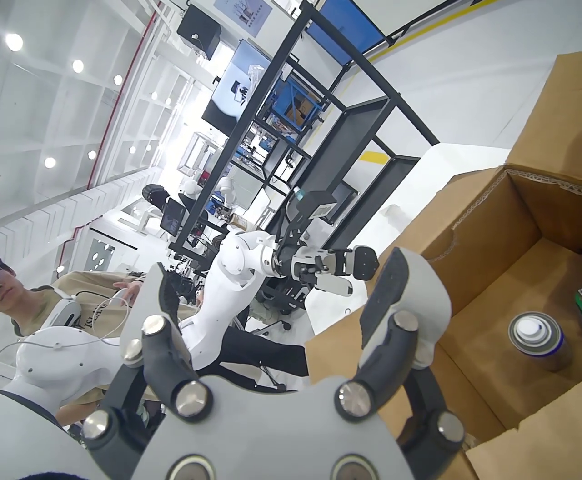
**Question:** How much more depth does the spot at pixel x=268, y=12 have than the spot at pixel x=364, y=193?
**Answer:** 1.27 m

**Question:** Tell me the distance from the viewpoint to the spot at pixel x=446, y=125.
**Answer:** 1.37 m

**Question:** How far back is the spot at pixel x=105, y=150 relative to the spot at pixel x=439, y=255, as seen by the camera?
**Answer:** 3.78 m

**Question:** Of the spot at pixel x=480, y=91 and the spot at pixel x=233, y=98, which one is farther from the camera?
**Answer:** the spot at pixel x=233, y=98

